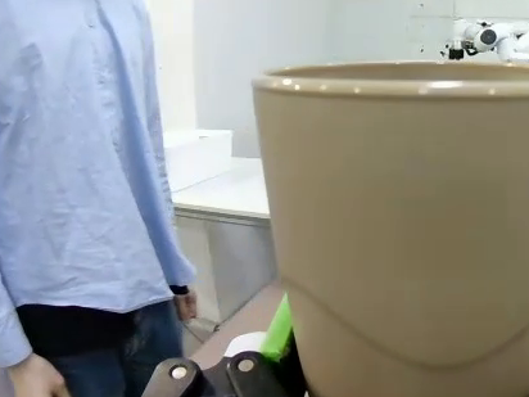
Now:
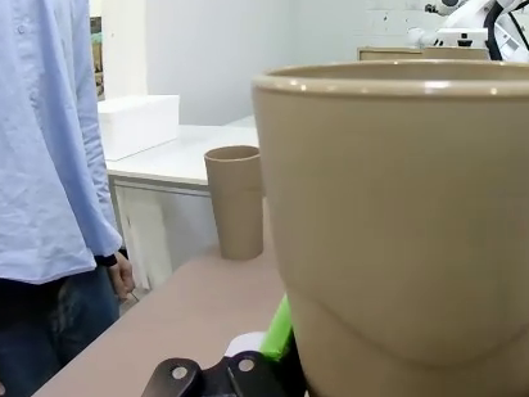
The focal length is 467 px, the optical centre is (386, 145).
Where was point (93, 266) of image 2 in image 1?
[170, 296]
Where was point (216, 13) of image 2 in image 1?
[259, 48]
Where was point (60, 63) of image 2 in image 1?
[139, 111]
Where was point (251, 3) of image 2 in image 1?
[292, 37]
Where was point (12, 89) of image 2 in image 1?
[97, 135]
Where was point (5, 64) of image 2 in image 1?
[90, 113]
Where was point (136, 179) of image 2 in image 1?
[193, 211]
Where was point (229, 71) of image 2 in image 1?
hidden
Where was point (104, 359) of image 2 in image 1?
hidden
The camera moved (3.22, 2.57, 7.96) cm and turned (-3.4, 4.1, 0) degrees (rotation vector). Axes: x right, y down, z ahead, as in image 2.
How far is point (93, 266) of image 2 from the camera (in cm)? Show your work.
Match in image 1: (170, 296)
Lens distortion: too large to triangulate
Depth by eye ≈ 55.9 cm
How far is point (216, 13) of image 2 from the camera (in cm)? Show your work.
Match in image 1: (259, 48)
Lens distortion: too large to triangulate
Depth by eye ≈ 236.0 cm
